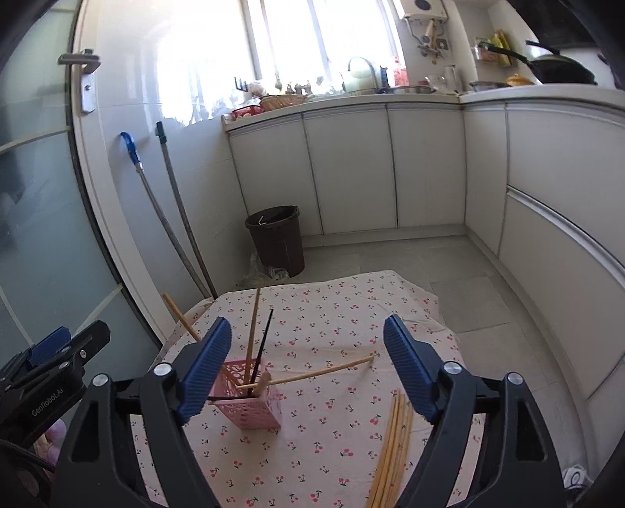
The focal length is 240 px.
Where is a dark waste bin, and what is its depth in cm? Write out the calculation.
Location: (277, 238)
Endpoints: (254, 244), (302, 240)
Size in pixels = sqrt((302 - 254)**2 + (244 - 240)**2) = 48 px
Physical size ~ 22.5 cm
Depth = focal length * physical size / size in pixels = 240 * 22.5 / 48 = 112.5 cm
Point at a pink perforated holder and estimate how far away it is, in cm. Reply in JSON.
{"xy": [250, 402], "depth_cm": 25.1}
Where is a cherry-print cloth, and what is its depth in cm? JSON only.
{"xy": [336, 422], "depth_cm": 29.3}
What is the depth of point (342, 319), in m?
0.479
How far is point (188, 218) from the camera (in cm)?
81.6
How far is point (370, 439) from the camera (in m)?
0.257
